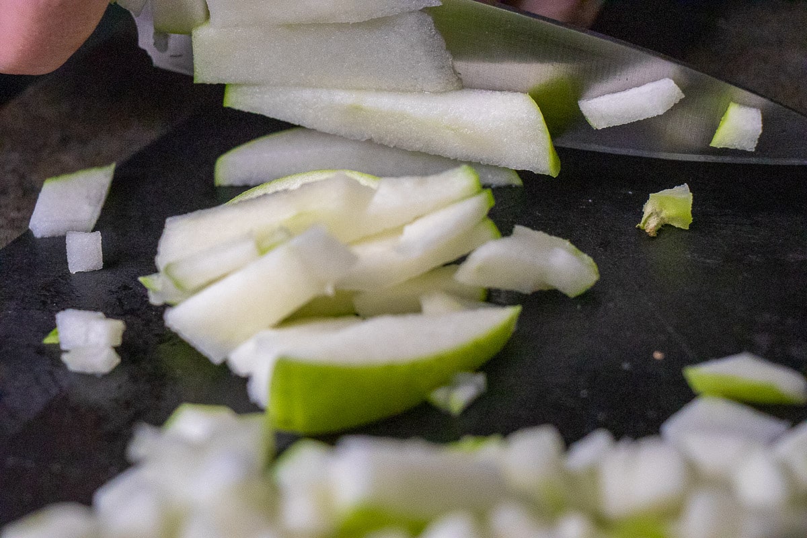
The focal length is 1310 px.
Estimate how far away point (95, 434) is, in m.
0.194
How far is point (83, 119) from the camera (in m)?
0.280
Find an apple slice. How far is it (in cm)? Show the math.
Location: (418, 121)
Endpoints: (224, 94), (551, 140)
Size in the image = √((551 − 224)² + (140 − 94)²) = 330 px
Actual size ≈ 6.2 cm
Distance from the camera = focal length × actual size / size in the image = 1310 × 6.2 / 330 = 24.6 cm
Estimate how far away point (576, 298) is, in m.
0.212
